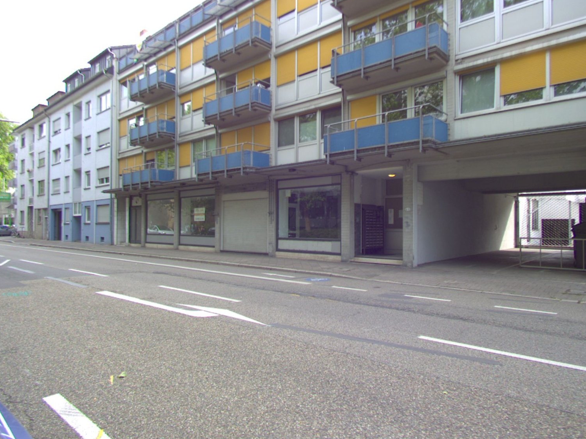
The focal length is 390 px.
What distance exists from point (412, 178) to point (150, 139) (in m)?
16.4

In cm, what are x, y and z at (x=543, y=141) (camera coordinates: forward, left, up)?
(1007, -661, 201)

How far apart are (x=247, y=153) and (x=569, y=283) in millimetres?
12019

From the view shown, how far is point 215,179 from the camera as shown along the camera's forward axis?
1824 cm

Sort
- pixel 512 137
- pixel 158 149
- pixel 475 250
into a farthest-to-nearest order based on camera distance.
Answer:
pixel 158 149, pixel 475 250, pixel 512 137

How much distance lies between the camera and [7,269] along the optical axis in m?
14.0

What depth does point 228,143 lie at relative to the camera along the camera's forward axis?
1963 cm

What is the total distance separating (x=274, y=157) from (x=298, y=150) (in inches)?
55.7

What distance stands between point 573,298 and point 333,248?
835cm

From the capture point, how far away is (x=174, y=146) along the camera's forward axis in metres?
23.0

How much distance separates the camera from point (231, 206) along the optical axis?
771 inches

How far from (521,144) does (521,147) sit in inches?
3.2

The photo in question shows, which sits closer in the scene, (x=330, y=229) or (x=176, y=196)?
(x=176, y=196)

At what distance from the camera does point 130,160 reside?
27150 mm

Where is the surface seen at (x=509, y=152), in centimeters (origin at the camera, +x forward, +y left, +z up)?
(1084, -613, 184)

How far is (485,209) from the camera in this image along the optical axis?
1858 centimetres

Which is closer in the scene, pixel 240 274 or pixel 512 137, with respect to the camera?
pixel 512 137

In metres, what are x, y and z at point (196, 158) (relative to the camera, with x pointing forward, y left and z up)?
(18.86, 4.61, 2.83)

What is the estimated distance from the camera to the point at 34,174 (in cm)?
4261

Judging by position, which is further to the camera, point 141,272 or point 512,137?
point 141,272

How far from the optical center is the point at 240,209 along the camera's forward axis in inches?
751

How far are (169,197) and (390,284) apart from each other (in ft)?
55.1

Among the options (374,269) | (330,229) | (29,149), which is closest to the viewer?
(374,269)
